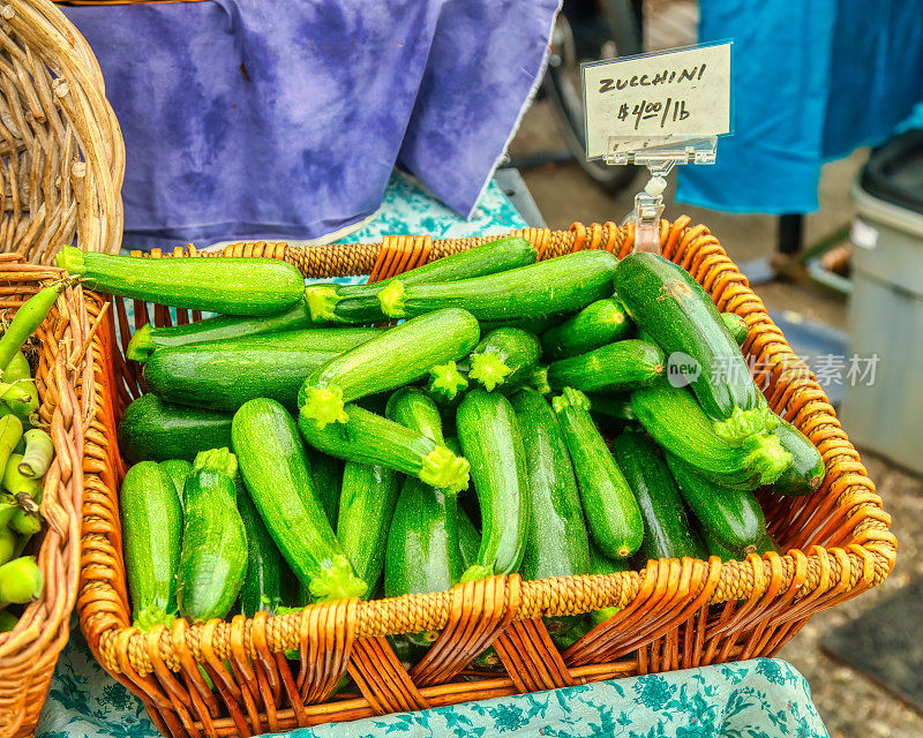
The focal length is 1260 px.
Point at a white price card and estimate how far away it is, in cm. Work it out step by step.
Location: (657, 99)
Opposite edges: (586, 118), (729, 80)
Size in the image = sqrt((729 - 586)**2 + (118 - 80)**2) = 148 px
Physical size ~ 11.6 cm
Distance from the camera = focal length * physical size / size in the image = 1260 * 11.6 / 148 = 98.8 cm
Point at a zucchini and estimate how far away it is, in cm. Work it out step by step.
Location: (193, 280)
Opposite edges: (59, 266), (304, 292)
Size in the image = sqrt((304 - 59)**2 + (292 - 266)**2) = 246 px
Physical size ~ 18.6 cm
Distance from the camera = focal length * physical size / size in the image = 1260 * 18.6 / 246 = 95.3 cm
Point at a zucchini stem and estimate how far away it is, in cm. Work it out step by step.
Location: (337, 582)
Opposite edges: (309, 589), (358, 577)
Size in the image = sqrt((358 - 309)**2 + (589 - 577)**2) = 50 px
Physical size ~ 3.2 cm
Distance from the camera = focal length * physical size / size in the image = 1260 * 3.2 / 50 = 80.6 cm
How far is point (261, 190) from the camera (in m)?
1.254
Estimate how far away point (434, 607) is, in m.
0.772
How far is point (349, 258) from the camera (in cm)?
104.5
